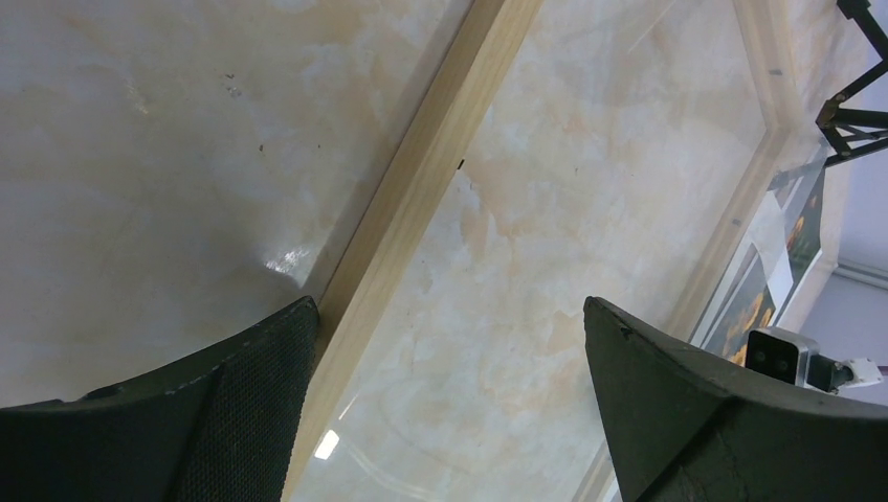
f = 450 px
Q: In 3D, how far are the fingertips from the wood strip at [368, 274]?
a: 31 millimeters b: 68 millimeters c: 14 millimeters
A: a
